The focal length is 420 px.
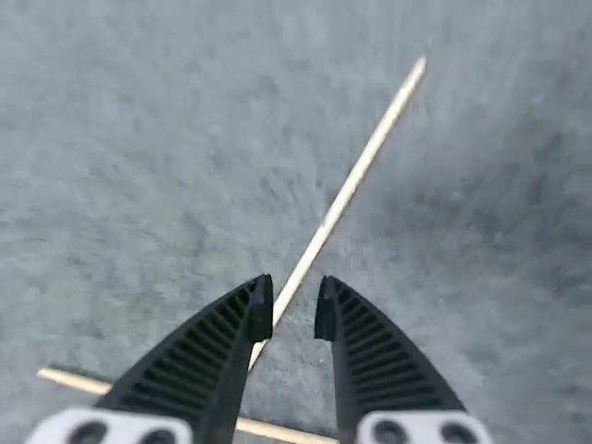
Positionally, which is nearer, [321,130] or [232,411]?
[232,411]

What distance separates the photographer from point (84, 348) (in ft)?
0.72

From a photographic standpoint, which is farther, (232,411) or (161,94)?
(161,94)

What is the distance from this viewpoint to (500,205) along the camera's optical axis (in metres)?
0.20

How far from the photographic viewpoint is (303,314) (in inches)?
8.04

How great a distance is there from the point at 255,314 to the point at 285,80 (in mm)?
146

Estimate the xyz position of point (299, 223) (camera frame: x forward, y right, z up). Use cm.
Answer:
(21.0, -0.3, 0.0)

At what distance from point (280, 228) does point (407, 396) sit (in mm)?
135

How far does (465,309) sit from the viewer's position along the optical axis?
19.4 cm

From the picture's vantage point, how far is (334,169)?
211mm

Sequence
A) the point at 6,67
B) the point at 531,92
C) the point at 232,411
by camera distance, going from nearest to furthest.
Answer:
the point at 232,411, the point at 531,92, the point at 6,67

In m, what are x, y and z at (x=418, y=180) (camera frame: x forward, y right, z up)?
(0.204, 0.056, 0.020)

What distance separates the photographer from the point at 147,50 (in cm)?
23.6

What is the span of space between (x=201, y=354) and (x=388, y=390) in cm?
4.2

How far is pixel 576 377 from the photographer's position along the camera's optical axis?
18.5 cm

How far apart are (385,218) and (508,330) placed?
0.07 meters

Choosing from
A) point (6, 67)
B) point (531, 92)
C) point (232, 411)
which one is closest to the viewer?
point (232, 411)

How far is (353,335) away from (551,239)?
5.37 inches

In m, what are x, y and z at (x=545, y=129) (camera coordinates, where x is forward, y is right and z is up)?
(0.199, 0.114, 0.044)

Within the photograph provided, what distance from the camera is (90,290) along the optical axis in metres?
0.22

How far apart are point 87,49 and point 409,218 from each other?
20.6cm

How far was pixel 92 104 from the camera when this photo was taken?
236 mm

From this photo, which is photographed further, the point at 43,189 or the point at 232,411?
the point at 43,189
